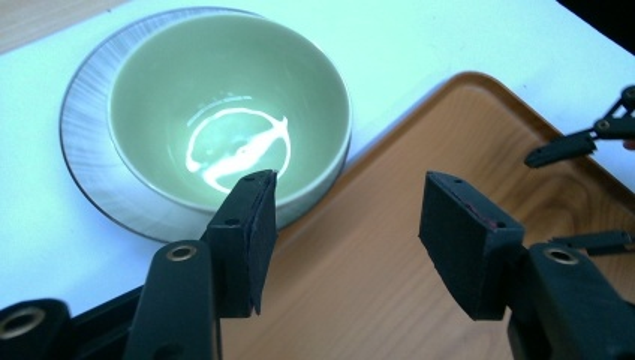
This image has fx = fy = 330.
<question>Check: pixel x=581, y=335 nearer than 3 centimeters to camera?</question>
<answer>No.</answer>
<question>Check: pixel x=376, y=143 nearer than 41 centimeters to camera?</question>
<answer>Yes.</answer>
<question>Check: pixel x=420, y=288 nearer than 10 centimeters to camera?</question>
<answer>No.</answer>
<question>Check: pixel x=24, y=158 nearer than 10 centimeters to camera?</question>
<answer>No.</answer>
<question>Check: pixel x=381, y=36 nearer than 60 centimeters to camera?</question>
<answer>Yes.</answer>
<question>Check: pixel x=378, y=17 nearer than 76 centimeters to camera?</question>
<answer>Yes.</answer>
